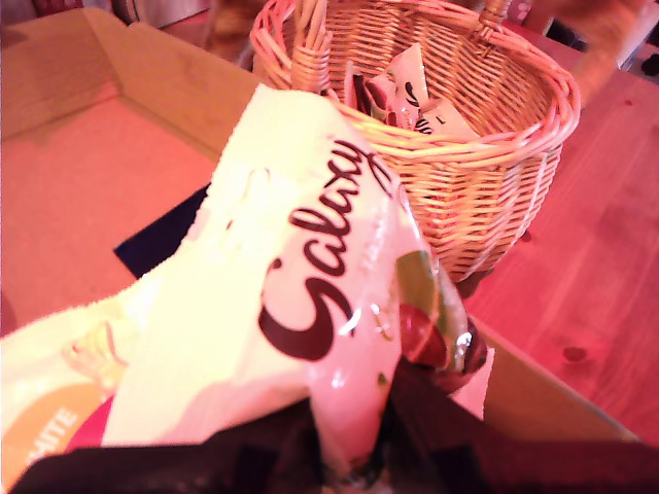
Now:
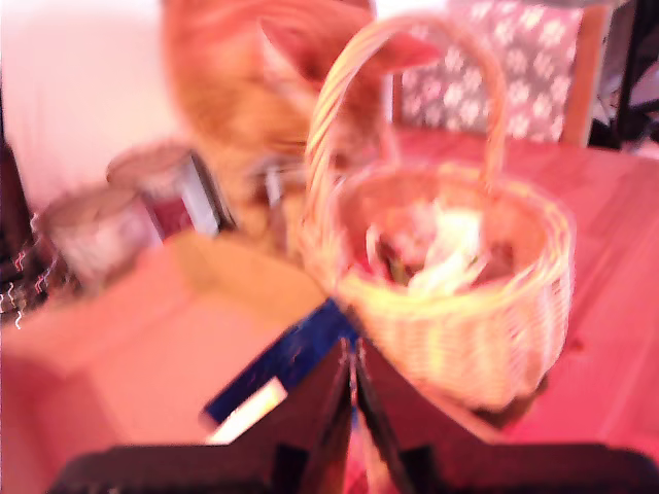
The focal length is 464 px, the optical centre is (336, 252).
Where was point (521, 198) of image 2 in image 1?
[524, 50]
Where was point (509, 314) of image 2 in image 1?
[510, 171]
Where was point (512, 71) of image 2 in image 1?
out of view
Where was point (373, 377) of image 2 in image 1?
on the gripper
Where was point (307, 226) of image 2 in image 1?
[284, 9]
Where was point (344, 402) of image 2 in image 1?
on the gripper
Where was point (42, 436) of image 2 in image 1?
out of view
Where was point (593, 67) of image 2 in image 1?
out of view
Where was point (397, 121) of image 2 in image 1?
out of view
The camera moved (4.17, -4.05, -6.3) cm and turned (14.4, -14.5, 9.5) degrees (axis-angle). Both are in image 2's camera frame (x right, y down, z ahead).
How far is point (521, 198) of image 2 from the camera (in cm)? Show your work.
Same point in image 1: (524, 50)
Lens distortion: small
With the camera's turn undone = (524, 50) rotated by (-14.4, 14.5, -9.5) degrees = (624, 122)
Parallax in x = 624 − 521 = 103 px
Pixels from centre = 624 − 336 = 288 px
Depth = (focal length × move right − pixels from centre × move ahead) ÷ parallax = (464 × 4.17 − 288 × (-6.3)) ÷ 103 = (1934.88 − (-1814.4)) ÷ 103 = 3749.28 ÷ 103 = 36.4 cm
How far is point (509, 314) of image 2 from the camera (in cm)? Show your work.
Same point in image 1: (510, 171)
Lens distortion: small
With the camera's turn undone = (510, 171) rotated by (-14.4, 14.5, -9.5) degrees = (647, 244)
Parallax in x = 647 − 509 = 138 px
Pixels from centre = 647 − 336 = 311 px
Depth = (focal length × move right − pixels from centre × move ahead) ÷ parallax = (464 × 4.17 − 311 × (-6.3)) ÷ 138 = (1934.88 − (-1959.3)) ÷ 138 = 3894.18 ÷ 138 = 28.2 cm
